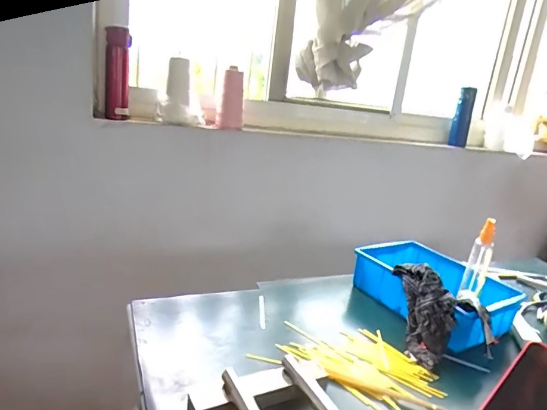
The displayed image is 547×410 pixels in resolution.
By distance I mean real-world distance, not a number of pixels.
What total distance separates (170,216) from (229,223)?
0.204 m

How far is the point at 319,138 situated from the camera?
4.434 ft

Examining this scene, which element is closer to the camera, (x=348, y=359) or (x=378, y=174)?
(x=348, y=359)

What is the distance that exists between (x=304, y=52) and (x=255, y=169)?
384 millimetres

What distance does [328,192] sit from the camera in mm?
1493

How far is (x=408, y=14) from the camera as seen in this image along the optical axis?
1367 millimetres

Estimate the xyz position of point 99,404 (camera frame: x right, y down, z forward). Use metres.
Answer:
(-0.506, 0.582, 1.210)

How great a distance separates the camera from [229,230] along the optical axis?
1.446 meters

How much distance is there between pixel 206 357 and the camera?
0.624 metres

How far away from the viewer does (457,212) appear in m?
1.707

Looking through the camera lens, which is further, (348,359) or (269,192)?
(269,192)

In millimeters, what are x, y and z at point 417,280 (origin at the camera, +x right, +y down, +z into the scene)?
(264, 137, 758)

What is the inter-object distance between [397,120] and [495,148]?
0.430m

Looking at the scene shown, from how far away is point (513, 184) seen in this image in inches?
65.98

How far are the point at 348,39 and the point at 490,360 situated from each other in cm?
93.2

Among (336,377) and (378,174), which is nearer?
(336,377)

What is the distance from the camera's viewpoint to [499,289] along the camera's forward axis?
2.661 feet

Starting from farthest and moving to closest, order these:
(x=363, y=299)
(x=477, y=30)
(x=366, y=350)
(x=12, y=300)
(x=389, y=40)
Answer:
(x=477, y=30) → (x=389, y=40) → (x=12, y=300) → (x=363, y=299) → (x=366, y=350)

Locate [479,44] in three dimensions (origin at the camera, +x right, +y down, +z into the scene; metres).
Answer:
(0.776, -0.601, 1.562)

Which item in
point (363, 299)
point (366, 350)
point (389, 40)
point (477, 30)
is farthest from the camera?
point (477, 30)

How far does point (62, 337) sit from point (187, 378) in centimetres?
82.5

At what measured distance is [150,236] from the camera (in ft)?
4.525

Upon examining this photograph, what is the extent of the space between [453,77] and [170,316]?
1370mm
